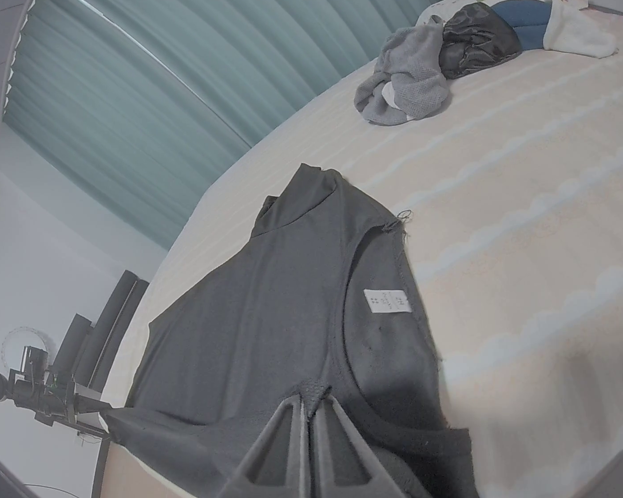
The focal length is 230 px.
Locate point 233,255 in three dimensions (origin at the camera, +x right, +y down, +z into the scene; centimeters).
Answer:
(-14.2, 1.0, 40.8)

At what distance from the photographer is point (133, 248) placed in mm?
2084

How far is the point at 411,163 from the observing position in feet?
0.843

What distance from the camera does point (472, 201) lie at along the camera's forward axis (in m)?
0.175

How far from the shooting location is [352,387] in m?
0.132

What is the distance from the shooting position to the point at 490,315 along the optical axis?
116mm

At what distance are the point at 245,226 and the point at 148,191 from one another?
2111 mm

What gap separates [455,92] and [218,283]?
51.0 centimetres

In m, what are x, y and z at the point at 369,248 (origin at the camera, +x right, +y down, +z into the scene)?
(0.053, -0.001, 0.207)

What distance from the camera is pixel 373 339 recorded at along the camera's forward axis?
0.147m

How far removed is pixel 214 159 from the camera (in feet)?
5.693

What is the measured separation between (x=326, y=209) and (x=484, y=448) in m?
0.280

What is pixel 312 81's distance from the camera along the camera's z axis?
1334 mm

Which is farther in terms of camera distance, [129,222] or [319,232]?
[129,222]

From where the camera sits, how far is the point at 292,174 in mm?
499

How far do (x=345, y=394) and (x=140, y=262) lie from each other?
271.0 cm

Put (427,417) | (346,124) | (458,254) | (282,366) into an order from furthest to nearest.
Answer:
(346,124), (282,366), (458,254), (427,417)

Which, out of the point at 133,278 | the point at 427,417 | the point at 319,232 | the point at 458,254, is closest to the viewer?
the point at 427,417

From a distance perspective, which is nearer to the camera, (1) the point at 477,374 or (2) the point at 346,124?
(1) the point at 477,374

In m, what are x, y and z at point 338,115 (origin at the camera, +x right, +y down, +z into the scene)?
(0.073, -0.365, 0.587)

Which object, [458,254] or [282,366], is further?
[282,366]

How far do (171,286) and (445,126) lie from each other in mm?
771

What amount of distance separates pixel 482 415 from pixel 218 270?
0.431 m
